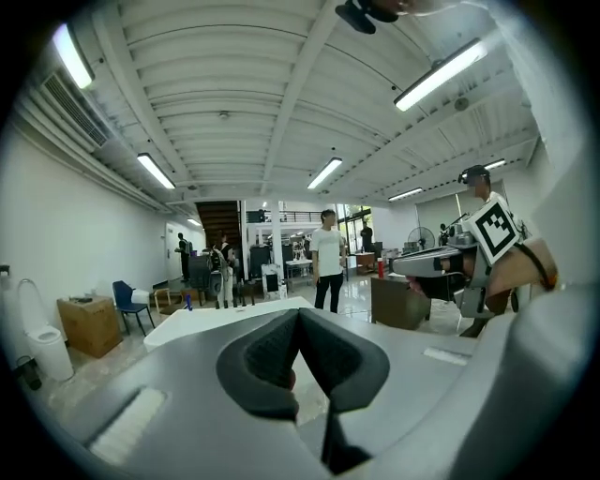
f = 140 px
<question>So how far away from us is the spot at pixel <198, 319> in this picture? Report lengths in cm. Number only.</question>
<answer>107.4</answer>
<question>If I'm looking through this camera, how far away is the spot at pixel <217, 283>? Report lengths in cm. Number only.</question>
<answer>245.3</answer>
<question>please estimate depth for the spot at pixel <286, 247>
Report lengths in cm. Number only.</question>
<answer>418.7</answer>
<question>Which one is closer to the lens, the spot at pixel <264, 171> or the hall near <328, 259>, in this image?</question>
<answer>hall near <328, 259></answer>
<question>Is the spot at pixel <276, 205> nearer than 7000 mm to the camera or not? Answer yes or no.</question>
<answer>Yes</answer>
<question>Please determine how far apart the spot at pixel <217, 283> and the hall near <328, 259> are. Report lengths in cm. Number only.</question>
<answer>216.4</answer>
